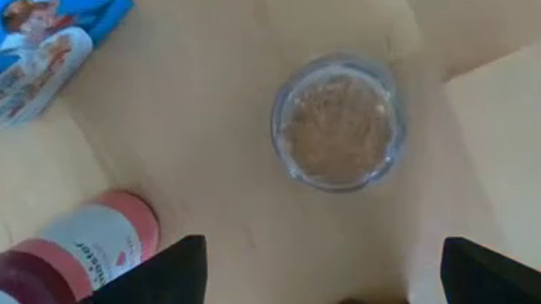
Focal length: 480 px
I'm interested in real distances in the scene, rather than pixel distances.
Q1. Tell me how far it is between the spot at (335, 113) and the spot at (212, 37).
A1. 3 inches

Q2. Tell me how far it is between the spot at (48, 271) and the spot at (193, 189).
A2. 3 inches

Q3. Tell me how far it is between the spot at (132, 5) and the spot at (208, 92).
A3. 2 inches

Q4. depth from camera for the spot at (208, 92)
A4. 8 inches

Q5. distance camera the spot at (48, 271)
A5. 6 inches

Q6. From where this photo was taken, how far away is the spot at (212, 37)?
A6. 7 inches

Q7. Which lies at the greater depth: the spot at (335, 113) or the spot at (246, 238)?
A7. The spot at (246, 238)

